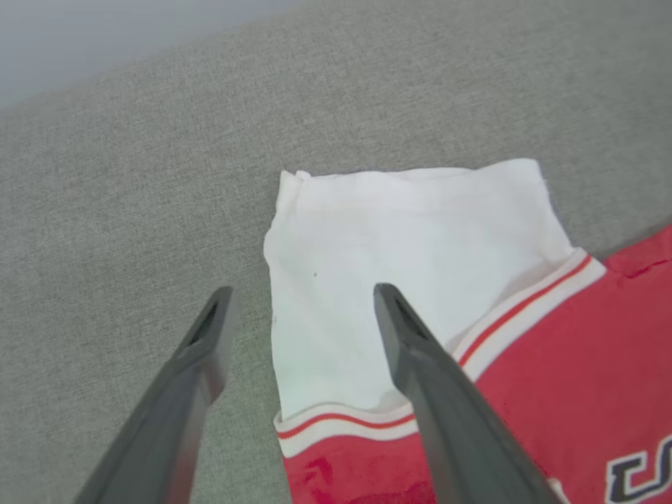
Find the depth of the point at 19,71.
31.2 centimetres

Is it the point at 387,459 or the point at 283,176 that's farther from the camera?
the point at 283,176

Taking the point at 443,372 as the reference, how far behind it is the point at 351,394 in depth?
12.1 centimetres

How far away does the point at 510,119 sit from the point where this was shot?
22.7 centimetres

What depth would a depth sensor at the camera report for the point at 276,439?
19.3 centimetres

